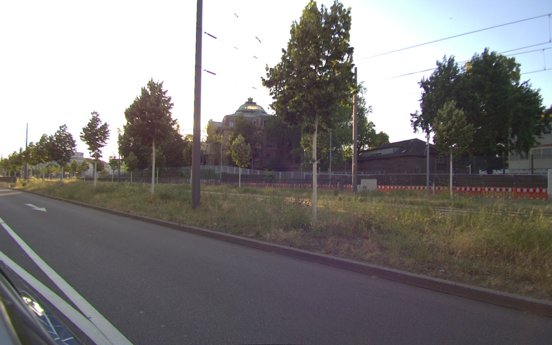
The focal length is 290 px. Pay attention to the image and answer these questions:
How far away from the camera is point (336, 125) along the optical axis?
7.89 meters

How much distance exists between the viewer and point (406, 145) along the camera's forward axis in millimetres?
63708

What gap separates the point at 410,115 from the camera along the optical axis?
138 feet

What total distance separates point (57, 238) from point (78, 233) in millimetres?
492

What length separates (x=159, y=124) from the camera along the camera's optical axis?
1392 centimetres

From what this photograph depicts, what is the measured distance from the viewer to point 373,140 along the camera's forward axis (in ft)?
249

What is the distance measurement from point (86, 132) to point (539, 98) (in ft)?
143

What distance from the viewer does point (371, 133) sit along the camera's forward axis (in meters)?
77.4

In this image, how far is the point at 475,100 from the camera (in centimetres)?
3050

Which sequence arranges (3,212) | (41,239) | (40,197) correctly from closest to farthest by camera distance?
(41,239)
(3,212)
(40,197)

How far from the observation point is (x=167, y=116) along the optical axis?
13927 millimetres

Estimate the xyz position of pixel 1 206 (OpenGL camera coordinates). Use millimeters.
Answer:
(-13807, -1732, -14678)

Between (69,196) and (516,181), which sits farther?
(516,181)

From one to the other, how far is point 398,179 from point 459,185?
8241 millimetres

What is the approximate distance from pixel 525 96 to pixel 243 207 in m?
33.2

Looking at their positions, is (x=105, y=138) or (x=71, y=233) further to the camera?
(x=105, y=138)

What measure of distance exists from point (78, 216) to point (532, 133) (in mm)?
38400

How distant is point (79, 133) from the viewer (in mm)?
20772

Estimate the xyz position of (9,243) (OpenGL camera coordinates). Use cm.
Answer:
(-599, -159, -655)

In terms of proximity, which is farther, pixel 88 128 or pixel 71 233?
pixel 88 128

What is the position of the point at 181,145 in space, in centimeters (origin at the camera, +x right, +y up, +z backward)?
(-2345, 668, -7428)

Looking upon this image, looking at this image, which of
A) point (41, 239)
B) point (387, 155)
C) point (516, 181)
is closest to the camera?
point (41, 239)

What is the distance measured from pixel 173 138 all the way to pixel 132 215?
5586mm
